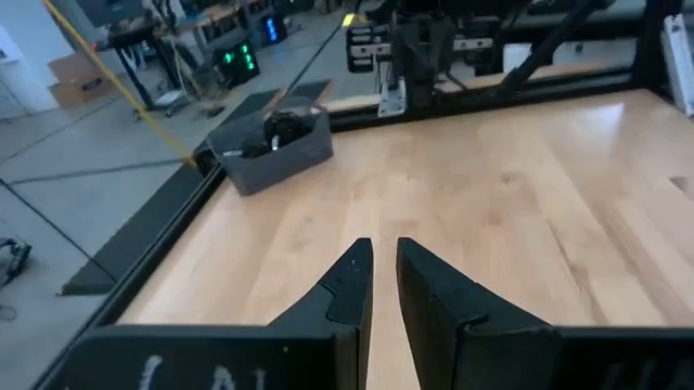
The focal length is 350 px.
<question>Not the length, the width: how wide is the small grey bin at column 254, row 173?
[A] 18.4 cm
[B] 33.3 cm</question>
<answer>A</answer>
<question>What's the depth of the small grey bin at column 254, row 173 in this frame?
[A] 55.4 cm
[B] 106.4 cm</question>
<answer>A</answer>
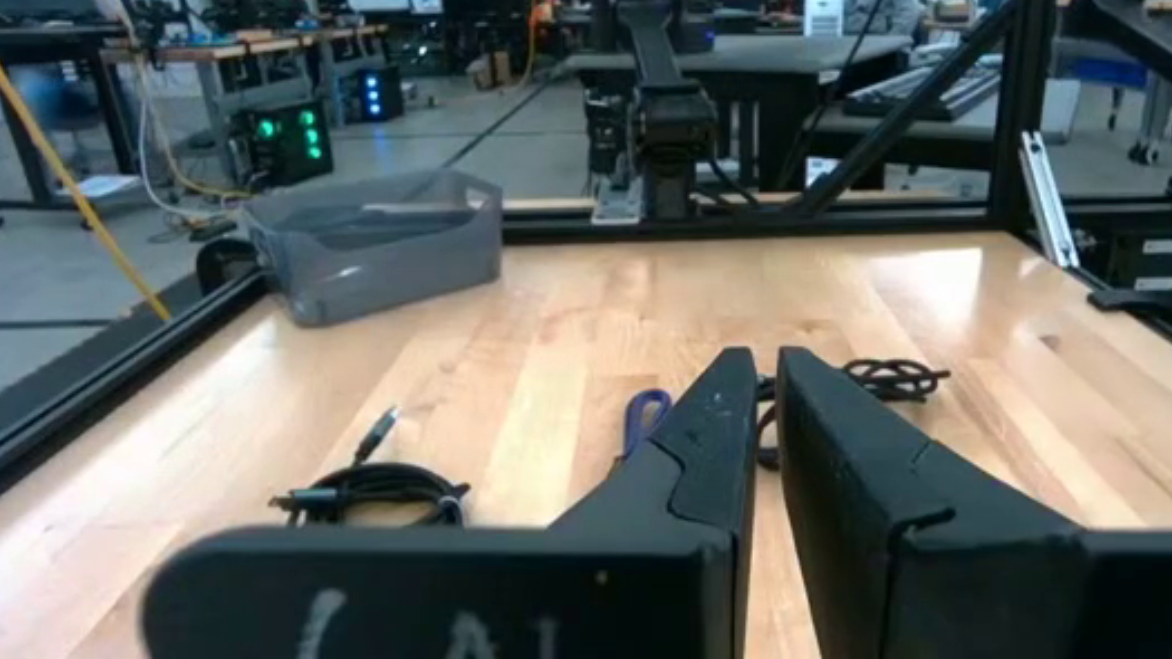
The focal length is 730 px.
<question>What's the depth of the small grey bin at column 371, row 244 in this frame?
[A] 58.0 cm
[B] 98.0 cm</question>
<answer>A</answer>
